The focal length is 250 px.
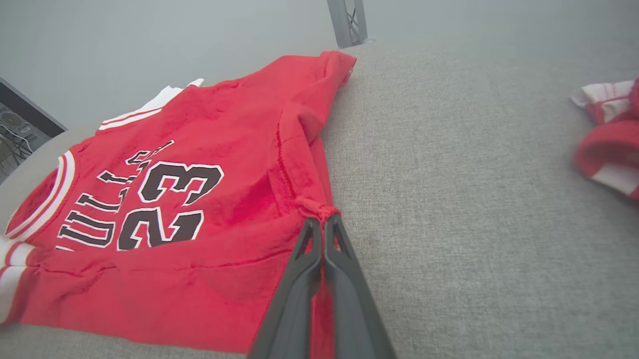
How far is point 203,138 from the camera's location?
23.4 cm

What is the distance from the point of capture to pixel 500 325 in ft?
0.342

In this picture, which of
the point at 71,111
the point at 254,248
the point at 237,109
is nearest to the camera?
the point at 254,248

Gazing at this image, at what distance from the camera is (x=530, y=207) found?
0.416 feet

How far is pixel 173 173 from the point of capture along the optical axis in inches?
8.61

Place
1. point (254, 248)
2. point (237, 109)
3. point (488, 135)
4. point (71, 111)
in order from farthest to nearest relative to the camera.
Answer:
point (71, 111) → point (237, 109) → point (488, 135) → point (254, 248)

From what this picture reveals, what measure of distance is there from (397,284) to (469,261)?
0.122ft

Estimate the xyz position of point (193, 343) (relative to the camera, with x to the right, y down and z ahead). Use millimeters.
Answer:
(-68, 80, 131)

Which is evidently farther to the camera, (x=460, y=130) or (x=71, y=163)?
(x=71, y=163)

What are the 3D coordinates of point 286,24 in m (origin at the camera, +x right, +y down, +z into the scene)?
(-0.070, -0.386, 0.547)

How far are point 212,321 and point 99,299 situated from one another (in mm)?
98

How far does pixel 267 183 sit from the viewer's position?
165 millimetres

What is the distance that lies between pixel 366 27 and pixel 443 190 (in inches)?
21.36

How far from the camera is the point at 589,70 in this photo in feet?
0.553

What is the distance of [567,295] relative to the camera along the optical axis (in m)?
0.103

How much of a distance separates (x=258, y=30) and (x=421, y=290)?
642mm

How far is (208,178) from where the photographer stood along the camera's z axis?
0.665 feet

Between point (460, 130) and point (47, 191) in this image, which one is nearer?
point (460, 130)

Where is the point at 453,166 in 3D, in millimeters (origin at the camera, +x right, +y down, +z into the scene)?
(85, -19, 153)

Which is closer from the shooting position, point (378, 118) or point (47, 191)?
point (378, 118)

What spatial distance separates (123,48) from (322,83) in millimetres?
730

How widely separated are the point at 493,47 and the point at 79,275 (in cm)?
38.9

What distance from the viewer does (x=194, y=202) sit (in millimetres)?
190
